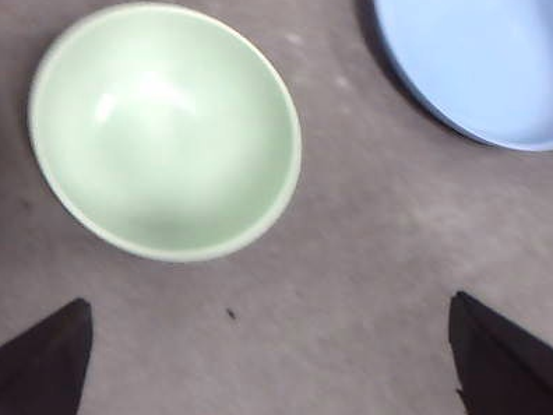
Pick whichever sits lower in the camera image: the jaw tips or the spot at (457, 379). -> The spot at (457, 379)
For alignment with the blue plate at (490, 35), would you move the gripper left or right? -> Right
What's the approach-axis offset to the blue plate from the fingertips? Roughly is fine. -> 40 cm
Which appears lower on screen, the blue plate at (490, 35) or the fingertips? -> The fingertips
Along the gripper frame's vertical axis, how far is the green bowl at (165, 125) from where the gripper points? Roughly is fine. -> Down 4 cm
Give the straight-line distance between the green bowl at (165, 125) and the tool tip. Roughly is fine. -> 26 cm
